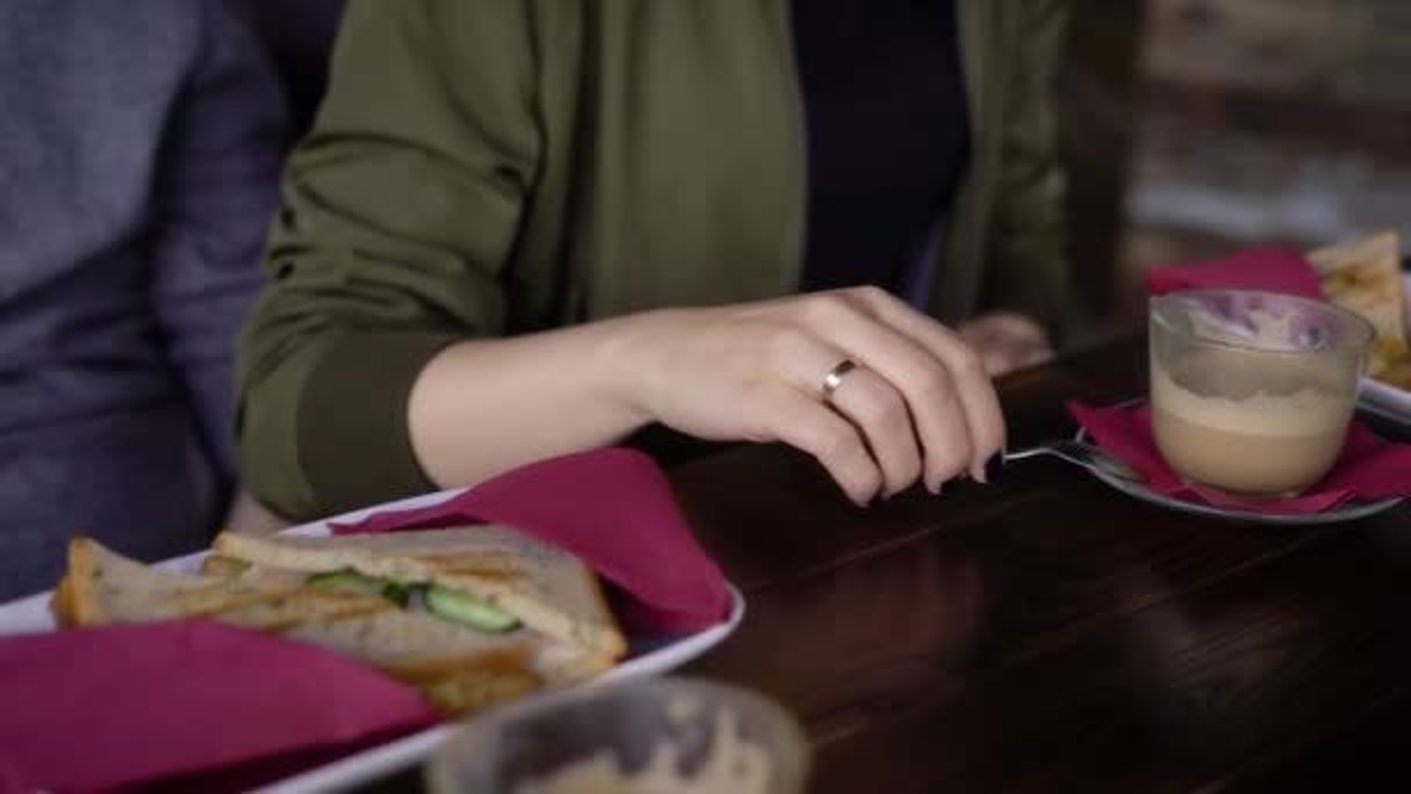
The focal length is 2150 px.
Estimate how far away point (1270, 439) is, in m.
0.80
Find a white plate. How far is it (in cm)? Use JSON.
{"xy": [1235, 511], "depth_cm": 80.2}
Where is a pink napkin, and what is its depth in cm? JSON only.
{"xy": [595, 532], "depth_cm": 73.7}
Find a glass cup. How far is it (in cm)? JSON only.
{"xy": [1254, 388], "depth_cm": 81.8}
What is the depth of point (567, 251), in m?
1.11
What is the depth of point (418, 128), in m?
0.99
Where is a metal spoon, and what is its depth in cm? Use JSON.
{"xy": [1080, 458], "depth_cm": 84.2}
